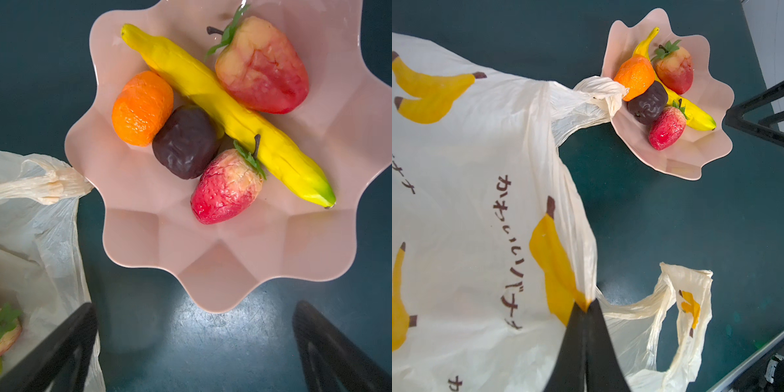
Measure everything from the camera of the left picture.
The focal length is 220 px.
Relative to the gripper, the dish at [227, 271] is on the right.
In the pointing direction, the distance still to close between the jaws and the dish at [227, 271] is 7.8 centimetres.
